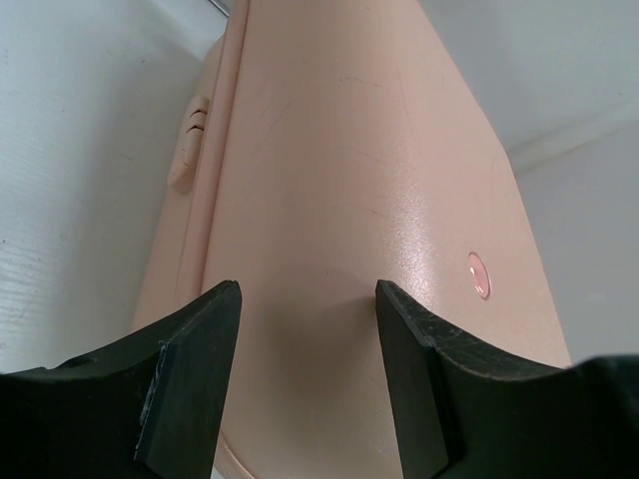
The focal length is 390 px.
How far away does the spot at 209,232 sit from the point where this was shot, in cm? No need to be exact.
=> 21 centimetres
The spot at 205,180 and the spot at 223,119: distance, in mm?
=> 45 millimetres
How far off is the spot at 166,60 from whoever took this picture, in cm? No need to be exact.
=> 38 centimetres
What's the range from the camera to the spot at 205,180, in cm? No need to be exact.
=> 22 centimetres
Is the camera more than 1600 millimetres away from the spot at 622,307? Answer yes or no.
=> No
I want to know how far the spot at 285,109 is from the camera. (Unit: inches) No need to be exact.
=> 8 inches
